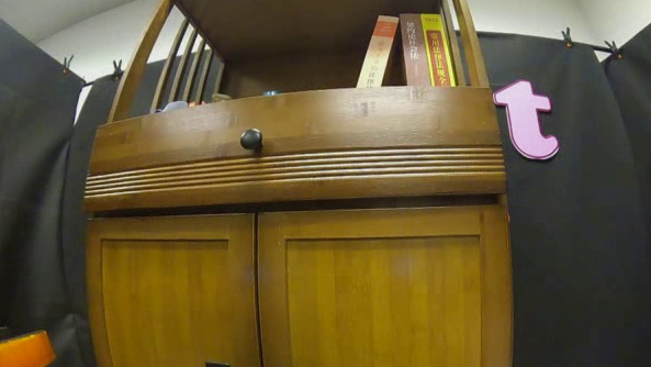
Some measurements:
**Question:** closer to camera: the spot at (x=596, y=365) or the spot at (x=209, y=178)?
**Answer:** The spot at (x=209, y=178), I think.

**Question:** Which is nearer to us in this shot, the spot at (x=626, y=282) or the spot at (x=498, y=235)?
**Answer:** That's the spot at (x=498, y=235).

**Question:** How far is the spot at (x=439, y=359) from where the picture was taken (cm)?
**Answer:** Around 30.0 cm.

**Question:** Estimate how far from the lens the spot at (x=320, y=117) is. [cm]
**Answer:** It's roughly 37.5 cm from the lens.

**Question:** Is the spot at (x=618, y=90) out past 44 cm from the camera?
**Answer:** Yes.

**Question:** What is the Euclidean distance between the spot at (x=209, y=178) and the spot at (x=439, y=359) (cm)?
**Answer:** I'd say 32.8 cm.

